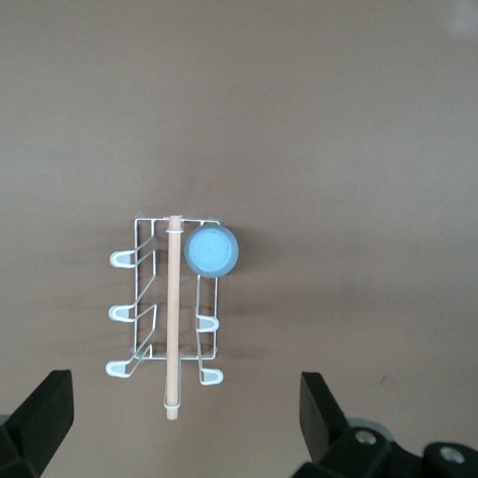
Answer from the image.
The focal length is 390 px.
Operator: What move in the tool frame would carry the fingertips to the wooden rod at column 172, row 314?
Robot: 3.5 centimetres left; 4.3 centimetres down; 29.6 centimetres forward.
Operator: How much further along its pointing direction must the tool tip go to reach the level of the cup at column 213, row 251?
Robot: 31.0 centimetres.
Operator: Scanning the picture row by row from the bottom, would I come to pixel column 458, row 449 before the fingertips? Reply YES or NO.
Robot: YES.
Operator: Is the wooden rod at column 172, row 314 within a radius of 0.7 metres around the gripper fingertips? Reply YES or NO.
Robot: YES
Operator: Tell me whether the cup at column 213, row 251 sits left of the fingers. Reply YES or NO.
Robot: NO
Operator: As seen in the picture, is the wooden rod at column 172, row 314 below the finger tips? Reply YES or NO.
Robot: NO.
